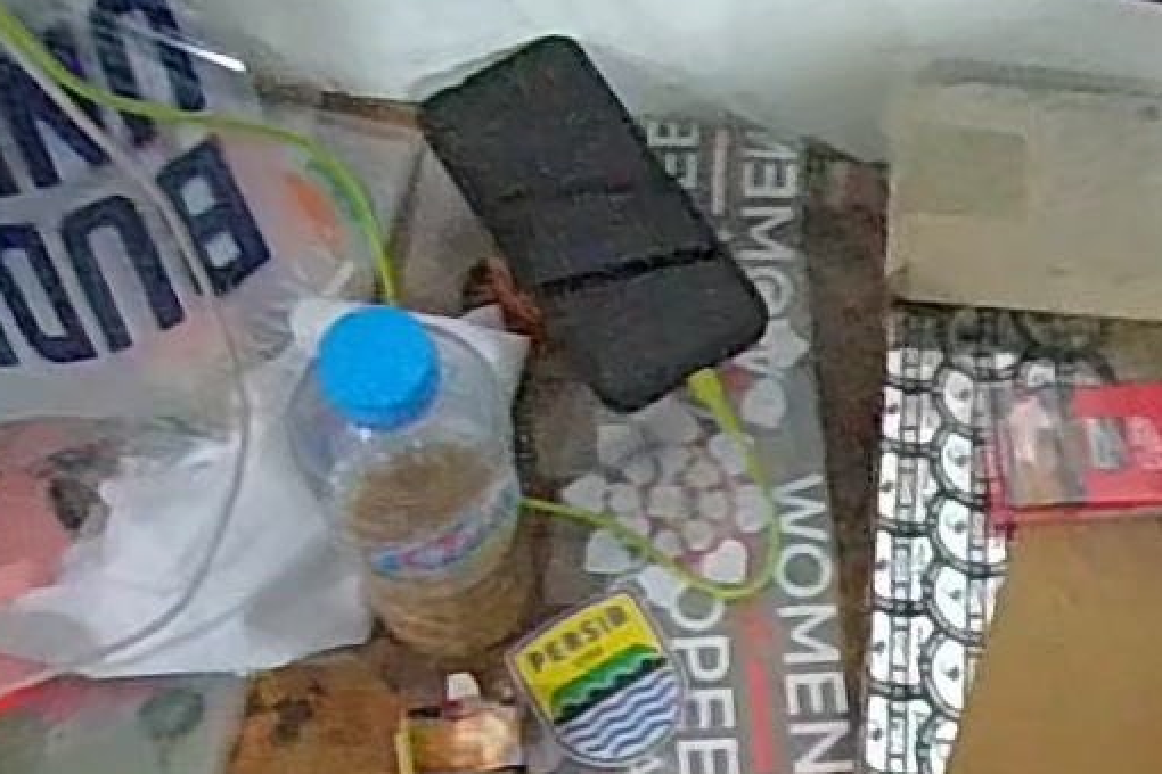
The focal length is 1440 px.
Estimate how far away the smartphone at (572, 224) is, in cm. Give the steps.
Edges: (489, 64), (694, 375)
Physical span across the line of sight ~ 16.2 cm
Apparent span = sqrt((694 - 489)**2 + (375 - 64)**2) = 372 px
Distance from the camera = focal length * physical span / apparent span = 1440 * 16.2 / 372 = 62.7 cm
